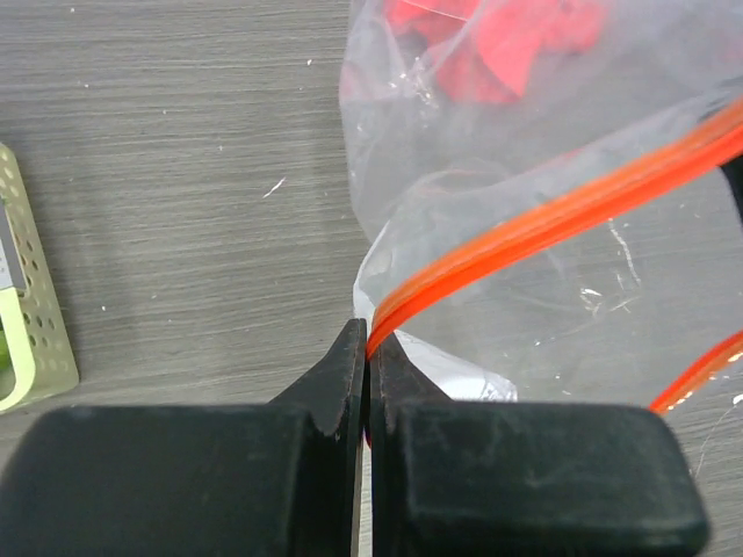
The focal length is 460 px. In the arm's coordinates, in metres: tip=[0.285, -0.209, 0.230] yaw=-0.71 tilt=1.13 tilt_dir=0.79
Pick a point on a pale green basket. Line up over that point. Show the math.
Pale green basket: at (42, 370)
Going straight down, the gripper lands at: (323, 367)
Gap right in the image ≈ -0.169 m
Gap up in the image ≈ -0.008 m
Image right, in the arm's axes = (cos(yaw), sin(yaw)) = (cos(-0.71), sin(-0.71)) = (0.758, -0.652)
Image up, in the arm's axes = (-sin(yaw), cos(yaw)) = (0.652, 0.758)
Move = gap right * image right + gap up * image up = -0.169 * (0.758, -0.652) + (-0.008) * (0.652, 0.758) = (-0.133, 0.104) m
Goal = tip + move = (0.285, -0.209) + (-0.133, 0.104) = (0.152, -0.105) m
Distance to move = sqrt((-0.133)^2 + 0.104^2) = 0.169 m
Lined up before moving (within 0.02 m)? 0.169 >= 0.02, so no
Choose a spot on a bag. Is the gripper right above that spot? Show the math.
Bag: at (582, 273)
Going straight down, the gripper lands at: (323, 367)
Gap right in the image ≈ 0.224 m
Gap up in the image ≈ 0.084 m
Image right, in the arm's axes = (cos(yaw), sin(yaw)) = (cos(-0.71), sin(-0.71)) = (0.758, -0.652)
Image up, in the arm's axes = (-sin(yaw), cos(yaw)) = (0.652, 0.758)
Move = gap right * image right + gap up * image up = 0.224 * (0.758, -0.652) + 0.084 * (0.652, 0.758) = (0.225, -0.082) m
Goal = tip + move = (0.285, -0.209) + (0.225, -0.082) = (0.510, -0.291) m
Distance to move = sqrt(0.225^2 + (-0.082)^2) = 0.239 m
Lined up (within 0.02 m)? 0.239 >= 0.02, so no
